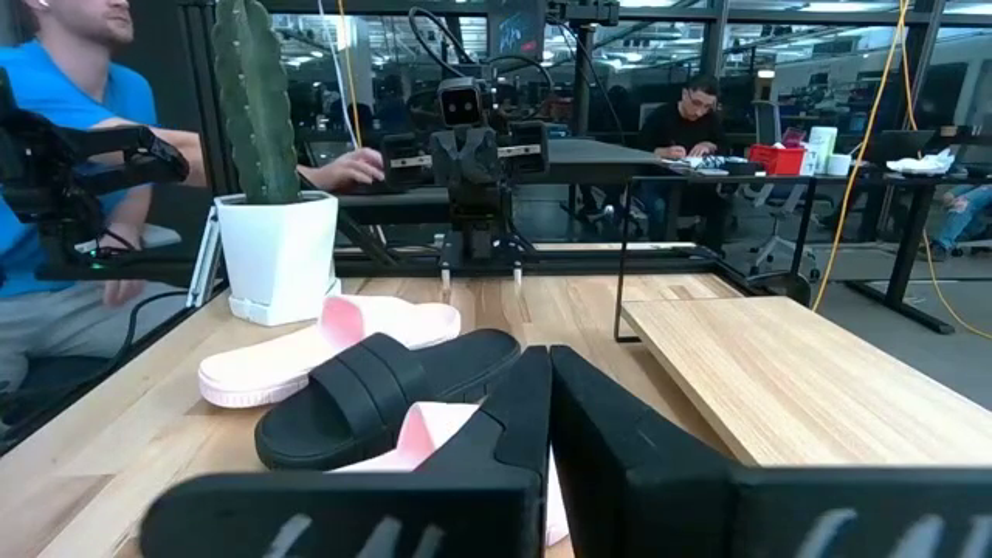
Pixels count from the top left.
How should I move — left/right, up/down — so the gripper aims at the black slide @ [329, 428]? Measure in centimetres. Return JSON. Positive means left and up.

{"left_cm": 14.0, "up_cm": -17.4}

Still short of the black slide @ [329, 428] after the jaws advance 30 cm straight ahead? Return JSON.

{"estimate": false}

